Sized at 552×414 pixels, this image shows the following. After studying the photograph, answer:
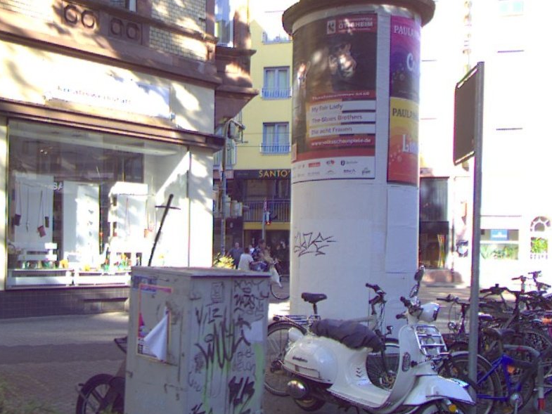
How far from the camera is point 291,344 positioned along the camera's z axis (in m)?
6.46

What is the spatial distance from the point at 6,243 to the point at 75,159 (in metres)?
6.51

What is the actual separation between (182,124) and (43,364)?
7.34m

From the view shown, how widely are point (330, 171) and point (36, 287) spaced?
19.3 feet

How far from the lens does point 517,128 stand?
3562 cm

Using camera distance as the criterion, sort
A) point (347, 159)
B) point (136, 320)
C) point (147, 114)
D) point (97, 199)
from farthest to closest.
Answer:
point (97, 199)
point (147, 114)
point (347, 159)
point (136, 320)

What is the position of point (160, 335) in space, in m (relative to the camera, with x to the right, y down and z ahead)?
(-0.66, 0.70, 3.90)

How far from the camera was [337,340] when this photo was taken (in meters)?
6.00

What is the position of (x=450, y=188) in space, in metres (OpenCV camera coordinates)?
(8.12, -0.81, 35.69)

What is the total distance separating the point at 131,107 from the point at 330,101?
601 cm

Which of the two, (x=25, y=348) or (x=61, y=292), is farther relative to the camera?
(x=61, y=292)

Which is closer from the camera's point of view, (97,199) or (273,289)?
(273,289)

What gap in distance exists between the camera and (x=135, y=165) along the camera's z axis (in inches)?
606

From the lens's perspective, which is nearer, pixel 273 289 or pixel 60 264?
pixel 273 289

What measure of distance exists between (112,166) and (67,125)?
6.45m

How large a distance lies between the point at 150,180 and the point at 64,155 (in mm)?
3431

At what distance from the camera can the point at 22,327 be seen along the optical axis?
31.9 feet

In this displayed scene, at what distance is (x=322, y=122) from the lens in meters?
7.73

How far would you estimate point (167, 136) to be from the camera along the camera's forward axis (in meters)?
13.3

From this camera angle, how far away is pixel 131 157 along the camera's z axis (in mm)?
15389

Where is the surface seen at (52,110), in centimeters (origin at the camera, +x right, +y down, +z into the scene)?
(-369, -155, 1122)

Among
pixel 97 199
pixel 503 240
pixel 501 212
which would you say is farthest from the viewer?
pixel 503 240

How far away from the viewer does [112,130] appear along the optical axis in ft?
40.6
